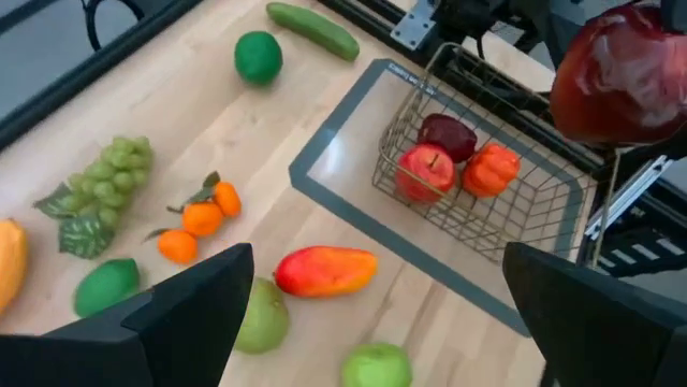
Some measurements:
Does the red apple at pixel (427, 171) span more than 15 centimetres in width? Answer: no
Determine whether the darker fruit at pixel (449, 135) must move left or right to become horizontally centred in the image. Answer: left
So if the darker fruit at pixel (449, 135) were to go to where the red apple at pixel (427, 171) is, what's that move in the camera's left/right, up/down and forward/back? Answer: left: 4.0 centimetres; down: 5.3 centimetres; back: 4.1 centimetres
